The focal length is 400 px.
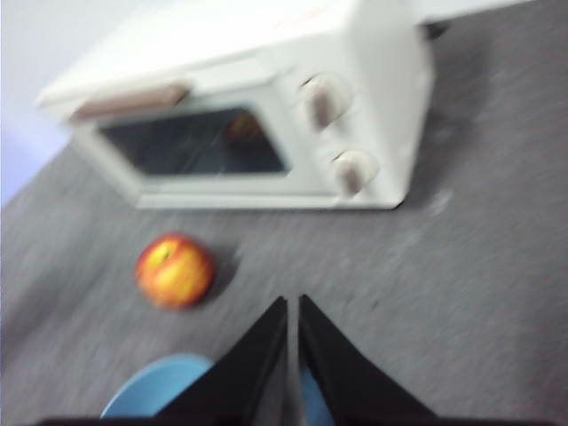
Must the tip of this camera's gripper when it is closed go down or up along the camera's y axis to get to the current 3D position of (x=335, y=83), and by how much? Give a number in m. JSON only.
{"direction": "up", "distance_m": 0.120}

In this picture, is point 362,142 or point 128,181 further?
point 128,181

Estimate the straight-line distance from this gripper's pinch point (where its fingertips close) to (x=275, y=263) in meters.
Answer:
0.291

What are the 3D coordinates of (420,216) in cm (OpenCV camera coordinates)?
(12.3, 0.5, 38.1)

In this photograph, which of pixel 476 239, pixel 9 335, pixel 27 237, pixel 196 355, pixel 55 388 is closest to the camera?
pixel 476 239

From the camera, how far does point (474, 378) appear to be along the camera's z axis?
0.273 metres

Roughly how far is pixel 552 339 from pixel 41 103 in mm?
525

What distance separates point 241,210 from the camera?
493 millimetres

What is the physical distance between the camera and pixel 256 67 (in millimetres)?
297

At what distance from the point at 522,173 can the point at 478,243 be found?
3.45 inches

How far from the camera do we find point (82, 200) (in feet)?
2.210

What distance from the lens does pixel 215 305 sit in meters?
0.406

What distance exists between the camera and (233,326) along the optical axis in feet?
1.245

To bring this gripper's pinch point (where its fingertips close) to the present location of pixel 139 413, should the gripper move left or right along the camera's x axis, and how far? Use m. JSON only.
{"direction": "left", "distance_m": 0.119}

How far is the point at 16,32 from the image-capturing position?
2.606ft

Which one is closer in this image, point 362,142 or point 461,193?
point 362,142

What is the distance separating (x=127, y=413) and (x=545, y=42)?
592 mm

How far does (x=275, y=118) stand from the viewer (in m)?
0.334

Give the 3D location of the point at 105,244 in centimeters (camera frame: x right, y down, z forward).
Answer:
(-25.8, 4.5, 55.7)

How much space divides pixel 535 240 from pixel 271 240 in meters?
0.246

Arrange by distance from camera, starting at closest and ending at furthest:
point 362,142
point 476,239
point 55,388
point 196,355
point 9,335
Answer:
point 362,142
point 476,239
point 196,355
point 55,388
point 9,335

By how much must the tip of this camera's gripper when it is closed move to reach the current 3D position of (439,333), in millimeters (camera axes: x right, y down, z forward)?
(111, 62, 178)

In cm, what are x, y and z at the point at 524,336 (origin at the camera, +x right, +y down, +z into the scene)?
(16.1, 8.7, 27.8)

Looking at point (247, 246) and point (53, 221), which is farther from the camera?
point (53, 221)

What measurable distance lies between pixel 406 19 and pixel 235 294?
0.305 metres

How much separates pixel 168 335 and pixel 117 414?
10.2cm

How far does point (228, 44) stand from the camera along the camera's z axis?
0.982 ft
